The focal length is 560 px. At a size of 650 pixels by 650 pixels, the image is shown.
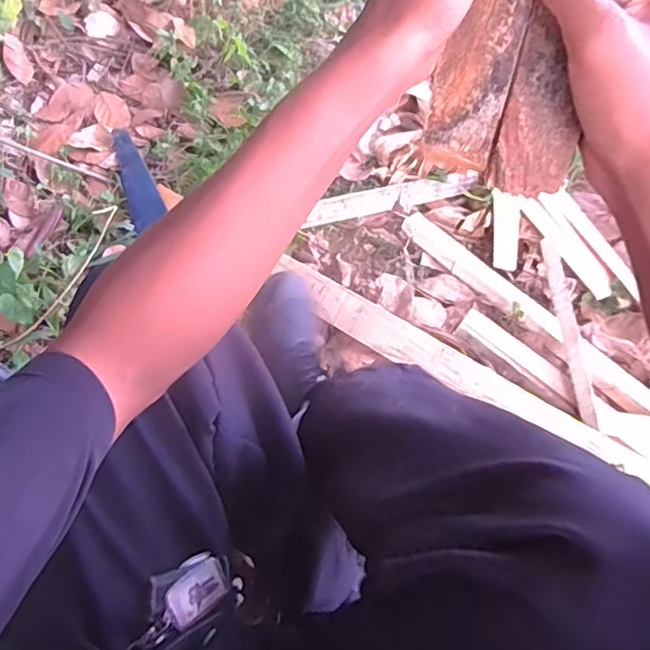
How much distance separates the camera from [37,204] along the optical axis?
87.3 centimetres

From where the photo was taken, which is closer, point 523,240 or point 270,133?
point 270,133

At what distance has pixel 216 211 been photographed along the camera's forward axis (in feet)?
0.950

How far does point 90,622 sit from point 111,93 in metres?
0.917

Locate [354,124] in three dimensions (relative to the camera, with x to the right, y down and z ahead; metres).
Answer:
(0.015, -0.105, 0.281)

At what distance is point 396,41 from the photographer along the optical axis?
9.98 inches

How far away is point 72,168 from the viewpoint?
929 mm

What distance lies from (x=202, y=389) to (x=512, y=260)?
0.671m

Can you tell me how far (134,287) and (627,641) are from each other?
0.942 feet

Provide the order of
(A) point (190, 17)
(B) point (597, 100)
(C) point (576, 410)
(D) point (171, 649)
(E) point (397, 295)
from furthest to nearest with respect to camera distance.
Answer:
(A) point (190, 17), (E) point (397, 295), (C) point (576, 410), (D) point (171, 649), (B) point (597, 100)

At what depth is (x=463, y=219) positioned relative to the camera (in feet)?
3.352

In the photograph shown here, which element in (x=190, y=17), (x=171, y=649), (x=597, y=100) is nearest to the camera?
(x=597, y=100)

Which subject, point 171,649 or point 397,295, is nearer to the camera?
point 171,649

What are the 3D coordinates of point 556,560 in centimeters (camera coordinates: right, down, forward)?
(11.2, 11.3, 31.8)

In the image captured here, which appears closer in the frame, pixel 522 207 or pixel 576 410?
pixel 576 410

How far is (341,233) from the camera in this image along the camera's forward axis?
100.7cm

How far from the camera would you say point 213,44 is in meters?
1.064

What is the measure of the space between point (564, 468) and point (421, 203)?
758 millimetres

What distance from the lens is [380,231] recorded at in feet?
3.322

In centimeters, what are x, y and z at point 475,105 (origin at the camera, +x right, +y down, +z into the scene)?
(7.8, -11.7, 29.1)

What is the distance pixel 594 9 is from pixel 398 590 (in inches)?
13.20

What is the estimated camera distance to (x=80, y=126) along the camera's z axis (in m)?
0.957

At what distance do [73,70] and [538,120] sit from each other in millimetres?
1052
